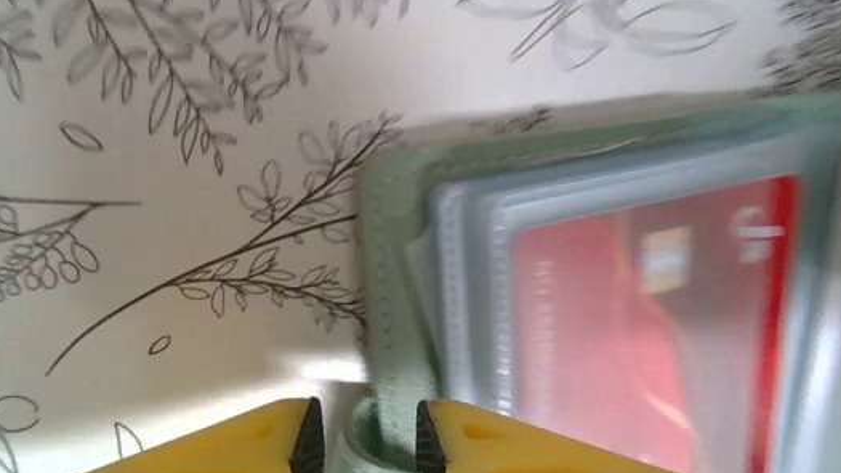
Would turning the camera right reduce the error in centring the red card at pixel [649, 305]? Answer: yes
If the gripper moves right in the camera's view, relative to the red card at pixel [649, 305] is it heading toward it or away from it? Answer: toward it
